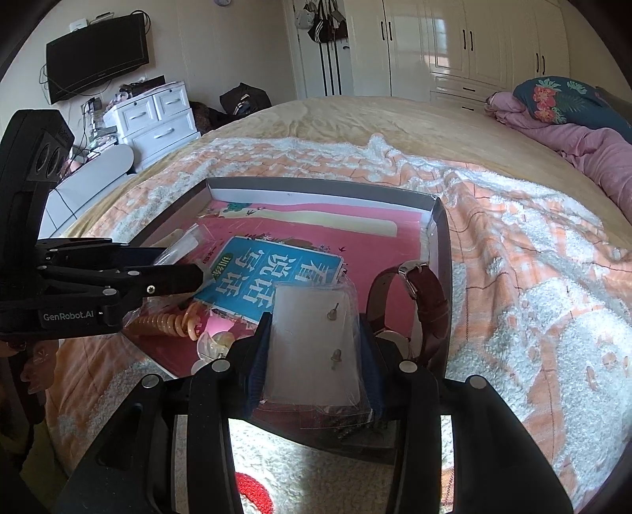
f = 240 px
<question>Can you tell if the earring card at (314, 348) is closer to the camera than the pink-lined tray at (439, 237)?</question>
<answer>yes</answer>
<question>Check whether the distance from the camera to pixel (165, 104) is below 70 centimeters.</question>
<answer>no</answer>
<question>How much is the distance from the earring card at (314, 348) to the pink-lined tray at (439, 237)? Reply in plain English.</question>
<answer>That's roughly 15.1 centimeters.</answer>
<question>Of the two, pixel (275, 222) and pixel (167, 239), which one is farther back? Reply in plain English.</question>
<answer>Pixel (275, 222).</answer>
<question>What's the camera's distance to pixel (512, 318)? Reply in plain English.</question>
<answer>It's about 12.4 centimeters away.</answer>
<question>Let me check the distance from pixel (357, 84) to pixel (165, 104). Reply in plain English.</question>
<answer>Approximately 185.9 centimeters.</answer>
<question>Give me the depth of pixel (407, 200). Reply in plain English.</question>
<answer>Looks like 22.8 centimeters.</answer>
